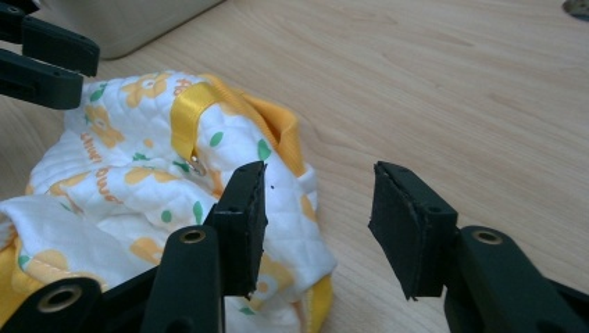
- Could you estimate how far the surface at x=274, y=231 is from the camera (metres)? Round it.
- It's about 0.12 m away.
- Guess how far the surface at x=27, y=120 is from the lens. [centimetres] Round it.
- I'd estimate 26 cm.
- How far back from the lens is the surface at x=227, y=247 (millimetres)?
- Around 71 mm.
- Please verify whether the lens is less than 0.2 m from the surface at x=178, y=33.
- No.
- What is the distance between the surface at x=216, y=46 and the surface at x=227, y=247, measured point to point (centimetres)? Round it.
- Just about 27 cm.
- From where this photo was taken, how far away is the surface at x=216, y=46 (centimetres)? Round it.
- 30 cm or so.
